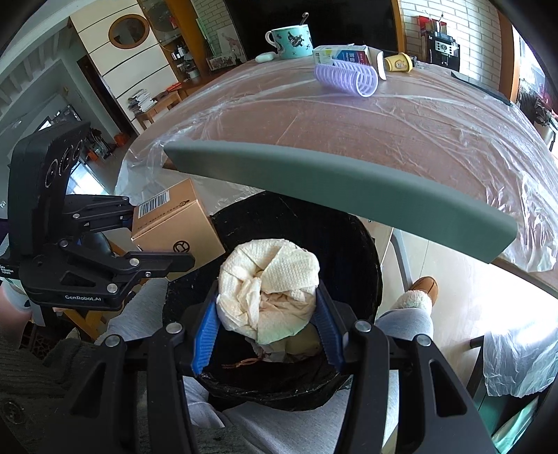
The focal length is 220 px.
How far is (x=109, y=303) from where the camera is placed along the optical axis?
4.02 inches

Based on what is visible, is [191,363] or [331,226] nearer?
[191,363]

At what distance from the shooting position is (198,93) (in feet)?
1.134

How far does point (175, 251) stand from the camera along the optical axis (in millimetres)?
153

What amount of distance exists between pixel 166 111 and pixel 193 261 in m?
2.783

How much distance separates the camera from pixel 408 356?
0.060m

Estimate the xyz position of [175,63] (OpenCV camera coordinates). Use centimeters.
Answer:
(-117.6, -217.3, 187.2)

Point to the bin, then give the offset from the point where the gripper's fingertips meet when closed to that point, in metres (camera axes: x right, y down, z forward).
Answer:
(352, 244), offset (0.088, -0.026, 0.086)

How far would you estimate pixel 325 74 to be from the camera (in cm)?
18.8

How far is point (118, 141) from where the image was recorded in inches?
111.17

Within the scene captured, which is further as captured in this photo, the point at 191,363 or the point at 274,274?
the point at 274,274

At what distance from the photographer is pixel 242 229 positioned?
11.43 inches

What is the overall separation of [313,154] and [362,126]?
80mm

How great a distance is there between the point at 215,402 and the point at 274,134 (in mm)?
353

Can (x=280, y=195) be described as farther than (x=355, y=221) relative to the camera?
Yes

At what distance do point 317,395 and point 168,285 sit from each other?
0.205 metres

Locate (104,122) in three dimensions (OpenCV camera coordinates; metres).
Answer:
(-2.874, -1.960, 2.523)

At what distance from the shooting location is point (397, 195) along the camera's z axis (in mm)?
97
